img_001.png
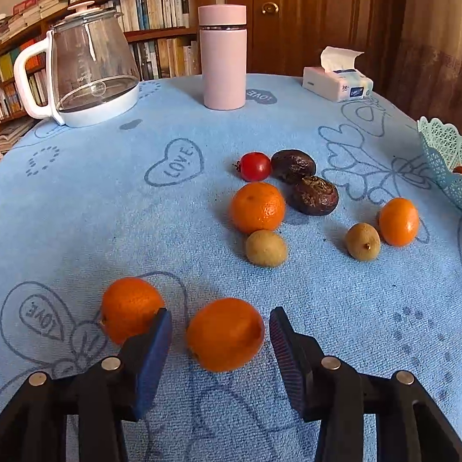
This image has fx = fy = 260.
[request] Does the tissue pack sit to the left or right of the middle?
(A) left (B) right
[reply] B
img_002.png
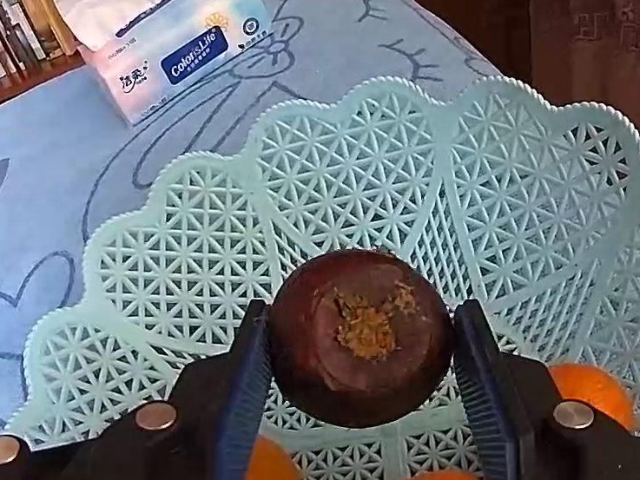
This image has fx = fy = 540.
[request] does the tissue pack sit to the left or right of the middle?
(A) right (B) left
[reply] B
